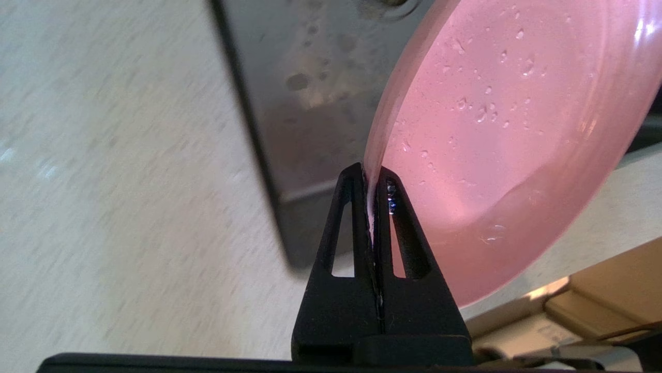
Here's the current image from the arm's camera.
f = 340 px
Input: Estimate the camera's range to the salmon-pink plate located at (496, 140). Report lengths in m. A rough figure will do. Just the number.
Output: 0.19
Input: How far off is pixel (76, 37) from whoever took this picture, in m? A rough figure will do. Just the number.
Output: 0.21
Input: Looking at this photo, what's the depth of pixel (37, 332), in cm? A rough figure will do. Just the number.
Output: 24
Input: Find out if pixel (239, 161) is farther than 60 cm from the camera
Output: no
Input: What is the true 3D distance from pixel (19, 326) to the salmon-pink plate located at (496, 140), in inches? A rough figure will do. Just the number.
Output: 13
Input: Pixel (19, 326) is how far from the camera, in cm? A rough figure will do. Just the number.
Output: 24
